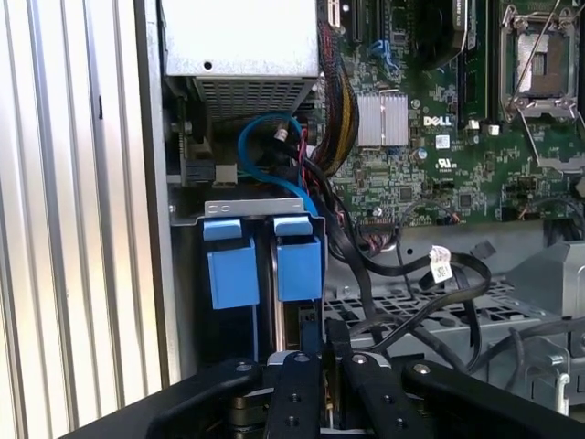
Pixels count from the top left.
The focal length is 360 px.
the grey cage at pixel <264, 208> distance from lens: 16.1 cm.
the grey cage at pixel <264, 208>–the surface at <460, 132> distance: 23.5 cm.
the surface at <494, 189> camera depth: 32.9 cm.
